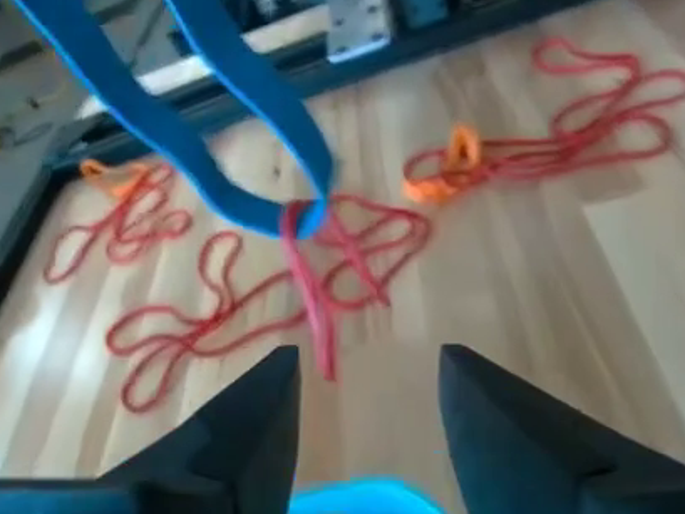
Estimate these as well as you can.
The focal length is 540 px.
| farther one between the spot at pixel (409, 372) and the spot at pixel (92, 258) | the spot at pixel (92, 258) |
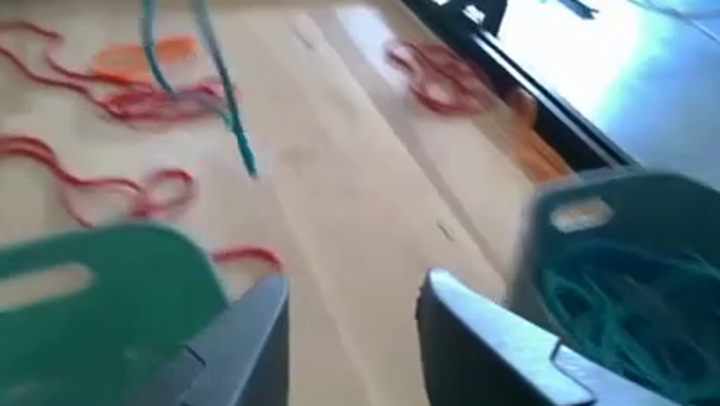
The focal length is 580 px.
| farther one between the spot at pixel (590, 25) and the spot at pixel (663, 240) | the spot at pixel (590, 25) |
